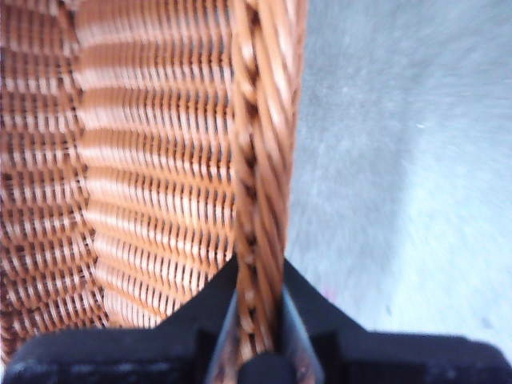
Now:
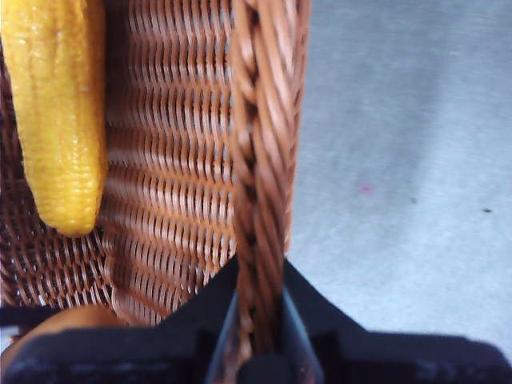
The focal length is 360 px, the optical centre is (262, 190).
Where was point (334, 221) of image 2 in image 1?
hidden
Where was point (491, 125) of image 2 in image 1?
[482, 217]
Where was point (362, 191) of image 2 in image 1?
hidden
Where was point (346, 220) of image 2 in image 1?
hidden
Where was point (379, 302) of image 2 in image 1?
out of view
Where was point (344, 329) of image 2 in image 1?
on the gripper
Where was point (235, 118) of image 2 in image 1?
moved
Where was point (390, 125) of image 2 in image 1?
[346, 219]
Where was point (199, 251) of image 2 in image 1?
moved
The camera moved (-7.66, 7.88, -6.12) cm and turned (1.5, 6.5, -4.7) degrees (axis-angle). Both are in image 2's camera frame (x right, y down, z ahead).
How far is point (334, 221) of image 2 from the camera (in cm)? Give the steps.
Match in image 1: hidden, so can't triangulate
Estimated depth ≈ 30.8 cm
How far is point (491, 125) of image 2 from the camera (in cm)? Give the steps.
Match in image 1: (482, 217)
Lens distortion: small
Corrected for the turn = (482, 217) rotated by (-1.5, -6.5, 4.7) degrees = (427, 240)
Parallax in y = 240 - 125 = 115 px
Pixels from centre = 240 - 190 = 50 px
Depth = (focal length × move down - pixels from centre × move ahead) / parallax = (360 × 7.88 - 50 × (-6.12)) / 115 = (2836.8 - (-306)) / 115 = 3142.8 / 115 = 27.3 cm
